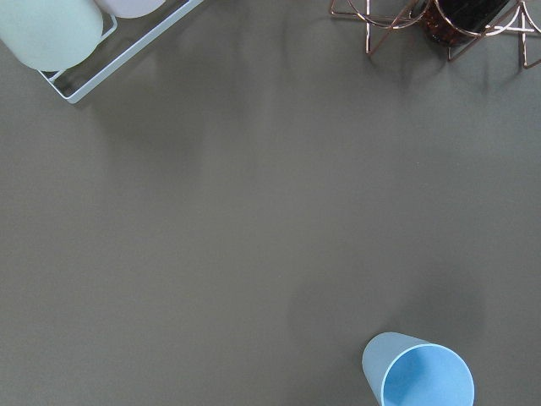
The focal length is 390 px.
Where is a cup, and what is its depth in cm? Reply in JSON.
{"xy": [410, 371], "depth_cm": 38.4}
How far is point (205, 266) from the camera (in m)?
0.383
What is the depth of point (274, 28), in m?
0.408
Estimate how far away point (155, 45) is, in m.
0.395
